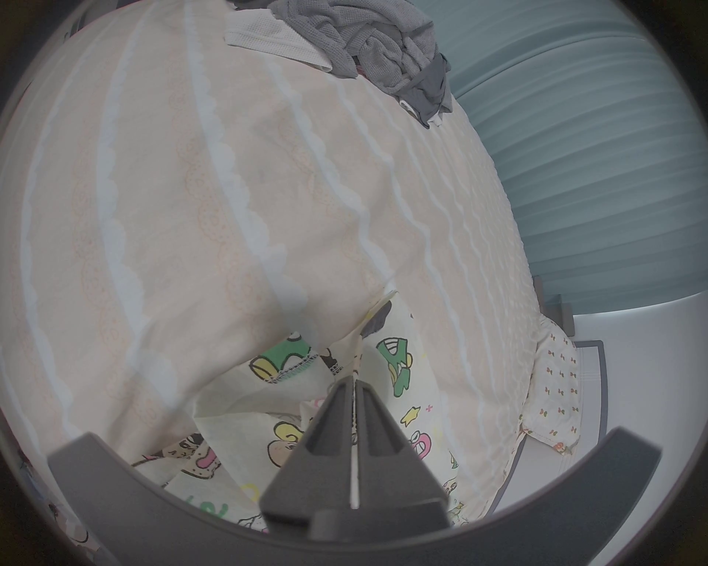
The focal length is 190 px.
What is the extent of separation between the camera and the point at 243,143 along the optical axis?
103 millimetres

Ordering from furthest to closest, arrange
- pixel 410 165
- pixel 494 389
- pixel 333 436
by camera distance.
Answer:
pixel 494 389, pixel 410 165, pixel 333 436

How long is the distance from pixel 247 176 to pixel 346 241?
82 mm

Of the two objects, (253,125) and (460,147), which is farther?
(460,147)

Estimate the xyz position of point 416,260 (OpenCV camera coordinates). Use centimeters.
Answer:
(6.3, -2.3, 18.5)

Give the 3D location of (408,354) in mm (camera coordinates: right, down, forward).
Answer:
(45, 59, 149)

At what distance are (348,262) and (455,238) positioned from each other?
7.68 inches

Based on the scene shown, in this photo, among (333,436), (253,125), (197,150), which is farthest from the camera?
(253,125)

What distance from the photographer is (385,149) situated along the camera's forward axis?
0.624 feet

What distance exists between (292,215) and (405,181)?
5.86 inches

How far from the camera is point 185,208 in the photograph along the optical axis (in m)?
0.08

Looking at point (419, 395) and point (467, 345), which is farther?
point (467, 345)

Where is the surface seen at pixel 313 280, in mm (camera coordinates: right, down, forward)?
(-25, -2, 121)

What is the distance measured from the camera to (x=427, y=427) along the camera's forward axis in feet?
0.52

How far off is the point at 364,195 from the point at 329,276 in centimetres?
8.3

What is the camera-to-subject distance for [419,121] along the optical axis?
0.895 ft

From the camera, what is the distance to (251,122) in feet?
0.35

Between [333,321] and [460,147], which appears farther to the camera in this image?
[460,147]

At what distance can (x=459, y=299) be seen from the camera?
228 millimetres

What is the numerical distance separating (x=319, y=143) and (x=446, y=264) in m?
0.19

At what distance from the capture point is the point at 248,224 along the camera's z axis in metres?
0.10

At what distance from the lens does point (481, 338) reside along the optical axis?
25.8cm

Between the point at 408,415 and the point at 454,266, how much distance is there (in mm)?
186
